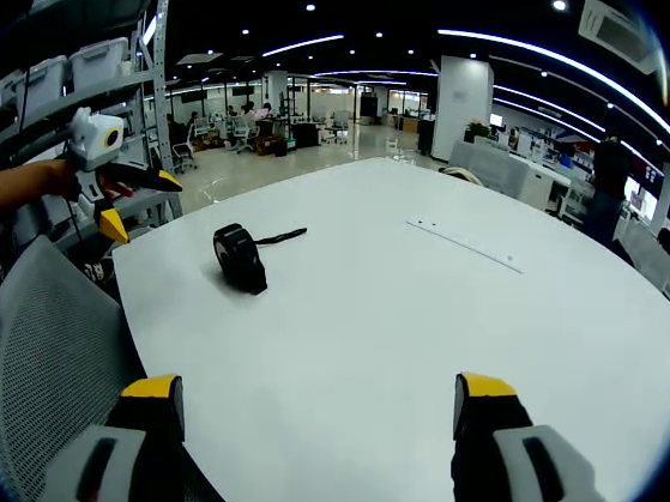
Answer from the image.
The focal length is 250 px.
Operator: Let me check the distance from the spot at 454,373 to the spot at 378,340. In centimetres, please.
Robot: Around 10.5 centimetres.
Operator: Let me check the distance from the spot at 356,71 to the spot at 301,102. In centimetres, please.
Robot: Around 172.1 centimetres.
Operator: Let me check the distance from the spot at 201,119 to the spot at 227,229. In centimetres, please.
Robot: Around 650.5 centimetres.
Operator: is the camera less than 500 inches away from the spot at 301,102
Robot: Yes
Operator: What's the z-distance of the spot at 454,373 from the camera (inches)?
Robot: It's about 9.8 inches away.
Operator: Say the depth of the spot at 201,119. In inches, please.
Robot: It's about 198.5 inches away.
